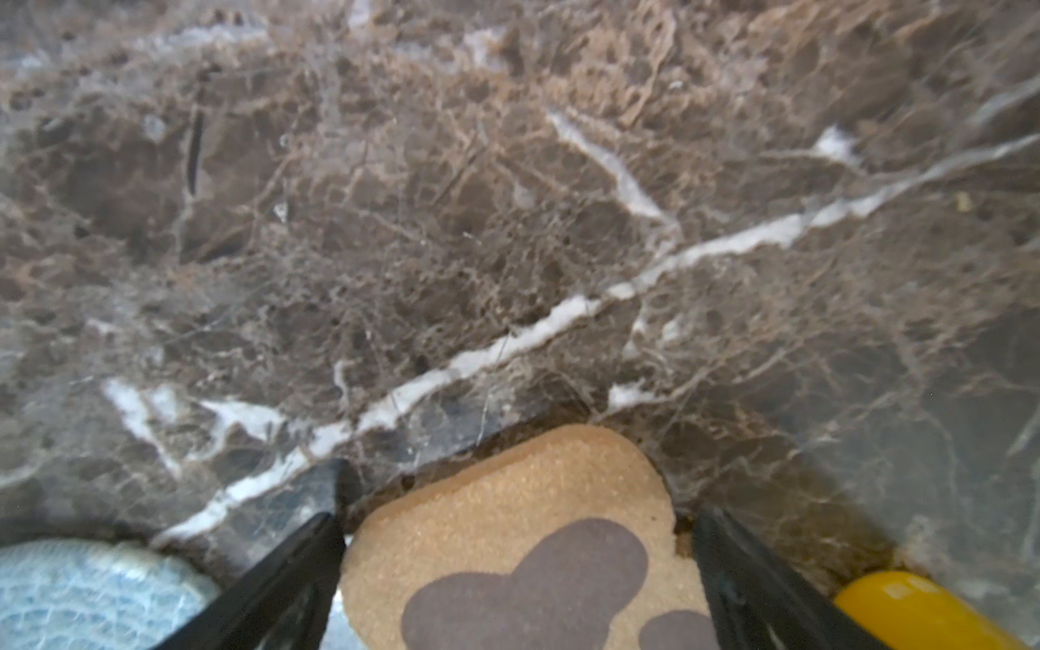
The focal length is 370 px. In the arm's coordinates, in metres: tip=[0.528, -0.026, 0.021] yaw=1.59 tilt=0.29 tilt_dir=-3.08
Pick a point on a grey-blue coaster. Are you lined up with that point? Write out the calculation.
Grey-blue coaster: at (142, 592)
Where the gripper would land: (515, 530)
Offset right in the picture ~ -0.098 m
Offset up in the picture ~ -0.015 m
Picture right, in the arm's axes = (cos(yaw), sin(yaw)) = (cos(1.59), sin(1.59)) = (-0.019, 1.000)
Picture up, in the arm's axes = (-sin(yaw), cos(yaw)) = (-1.000, -0.019)
Move = offset right * picture right + offset up * picture up = -0.098 * (-0.019, 1.000) + (-0.015) * (-1.000, -0.019) = (0.017, -0.098) m
Target = tip + move = (0.528, -0.026) + (0.017, -0.098) = (0.545, -0.124) m
Length of the move = sqrt(0.017**2 + (-0.098)**2) = 0.099 m
Lined up (within 0.02 m)? 0.099 >= 0.02, so no
